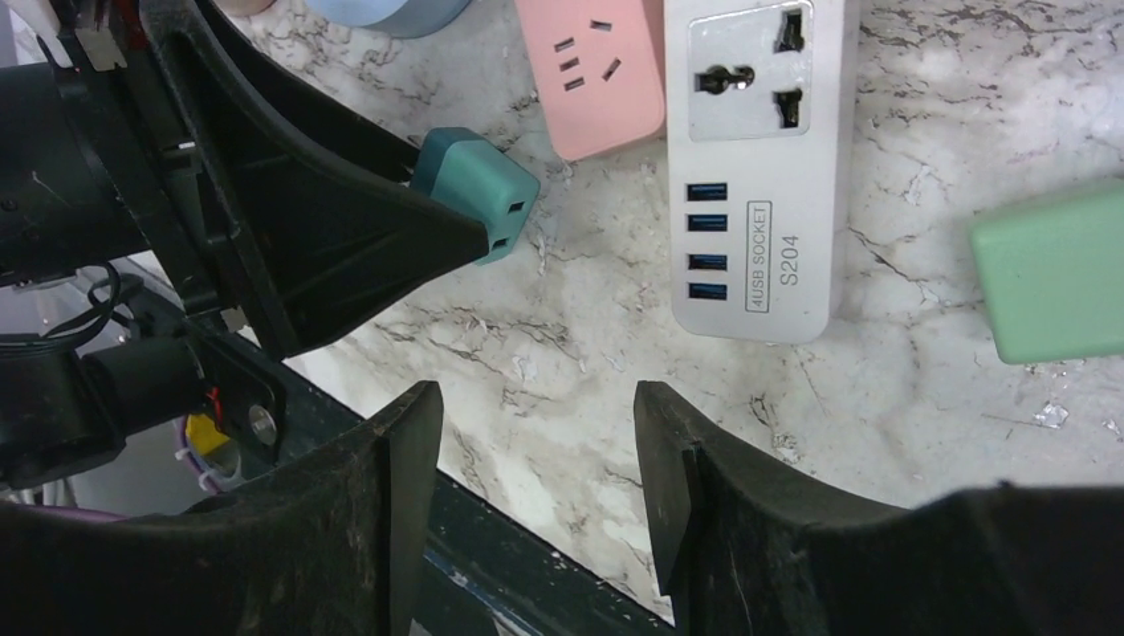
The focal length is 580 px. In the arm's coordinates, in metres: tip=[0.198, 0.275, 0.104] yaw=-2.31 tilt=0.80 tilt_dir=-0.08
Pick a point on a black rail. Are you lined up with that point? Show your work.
Black rail: at (504, 570)
Spot straight below the gripper: (672, 314)
Offset right in the image ~ -0.094 m
Offset up in the image ~ -0.161 m
Image right, in the arm's axes = (cos(yaw), sin(yaw)) = (cos(-2.31), sin(-2.31)) = (-0.674, -0.739)
Image up, in the arm's axes = (-sin(yaw), cos(yaw)) = (0.739, -0.674)
Move = offset right * image right + offset up * image up = -0.094 * (-0.674, -0.739) + (-0.161) * (0.739, -0.674) = (-0.056, 0.178) m
Target = tip + move = (0.198, 0.275) + (-0.056, 0.178) = (0.142, 0.453) m
Distance to move = sqrt((-0.056)**2 + 0.178**2) = 0.187 m
Lined up (within 0.02 m)? 0.187 >= 0.02, so no
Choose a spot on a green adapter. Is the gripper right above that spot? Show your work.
Green adapter: at (1054, 272)
Spot straight below the gripper: (672, 314)
Offset right in the image ~ 0.108 m
Offset up in the image ~ 0.031 m
Image right, in the arm's axes = (cos(yaw), sin(yaw)) = (cos(-2.31), sin(-2.31)) = (-0.674, -0.739)
Image up, in the arm's axes = (-sin(yaw), cos(yaw)) = (0.739, -0.674)
Move = offset right * image right + offset up * image up = 0.108 * (-0.674, -0.739) + 0.031 * (0.739, -0.674) = (-0.050, -0.101) m
Target = tip + move = (0.198, 0.275) + (-0.050, -0.101) = (0.148, 0.174) m
Distance to move = sqrt((-0.050)**2 + (-0.101)**2) = 0.113 m
Lined up (within 0.02 m)? 0.113 >= 0.02, so no
